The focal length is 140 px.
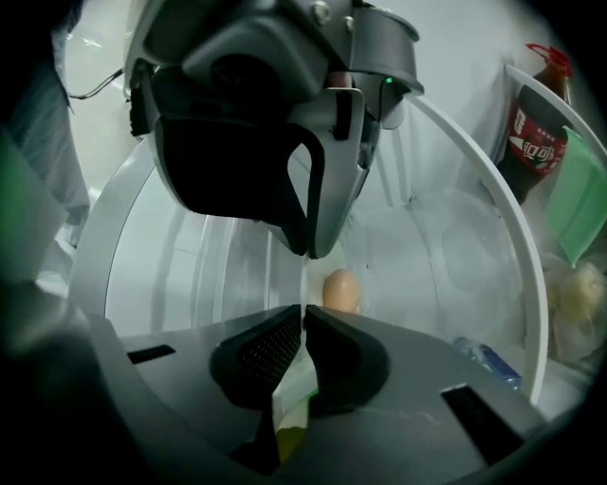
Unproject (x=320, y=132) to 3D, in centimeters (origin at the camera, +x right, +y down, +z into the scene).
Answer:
(0.8, -6.2, 7.2)

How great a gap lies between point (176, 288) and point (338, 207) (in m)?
0.220

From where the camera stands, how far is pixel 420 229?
290mm

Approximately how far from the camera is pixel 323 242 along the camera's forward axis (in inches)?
4.51

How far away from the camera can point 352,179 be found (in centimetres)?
8.7

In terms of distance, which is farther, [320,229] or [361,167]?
[320,229]

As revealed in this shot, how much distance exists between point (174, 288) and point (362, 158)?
253 millimetres

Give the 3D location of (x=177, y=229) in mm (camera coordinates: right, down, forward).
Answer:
(-184, -14, 166)

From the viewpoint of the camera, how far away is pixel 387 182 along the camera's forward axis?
260 mm

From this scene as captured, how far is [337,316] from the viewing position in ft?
0.231

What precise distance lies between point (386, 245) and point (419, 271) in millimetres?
99

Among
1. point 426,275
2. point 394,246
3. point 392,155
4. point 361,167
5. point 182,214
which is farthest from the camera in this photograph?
point 394,246

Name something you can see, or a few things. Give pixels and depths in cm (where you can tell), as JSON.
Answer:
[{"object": "cola bottle", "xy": [532, 122]}, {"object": "egg", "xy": [341, 290], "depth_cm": 16.6}]

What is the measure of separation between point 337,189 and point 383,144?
0.178 metres

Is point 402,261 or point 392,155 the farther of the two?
point 402,261

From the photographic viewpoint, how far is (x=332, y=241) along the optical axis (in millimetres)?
114

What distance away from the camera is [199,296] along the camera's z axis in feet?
0.550

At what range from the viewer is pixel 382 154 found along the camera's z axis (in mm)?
203
